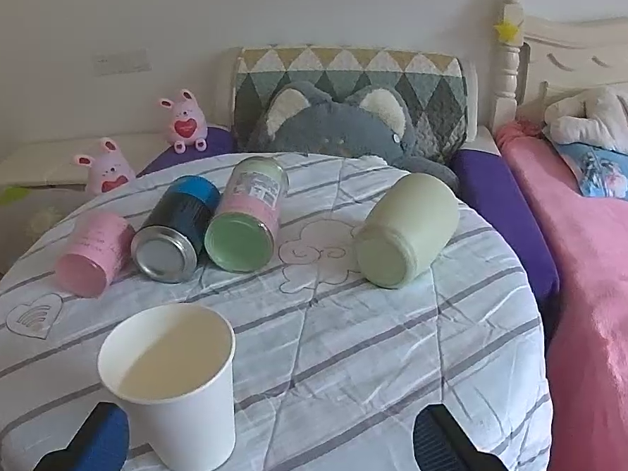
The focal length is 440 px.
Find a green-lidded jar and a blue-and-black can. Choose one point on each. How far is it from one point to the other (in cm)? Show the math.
Green-lidded jar: at (245, 223), depth ~ 38.2 cm
Blue-and-black can: at (175, 230), depth ~ 37.3 cm
Offset across the image ~ 6.2 cm
Depth offset = 38.2 - 37.3 = 0.9 cm
Straight-line distance = sqrt(offset across the image**2 + depth offset**2) = sqrt(6.2**2 + 0.9**2) = 6.3 cm
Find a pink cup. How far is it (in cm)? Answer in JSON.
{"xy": [94, 251], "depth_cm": 37.2}
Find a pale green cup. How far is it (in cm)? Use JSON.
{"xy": [407, 230], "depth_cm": 34.5}
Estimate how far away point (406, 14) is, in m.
1.050
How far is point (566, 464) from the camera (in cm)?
48.8
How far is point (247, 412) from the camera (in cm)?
28.4
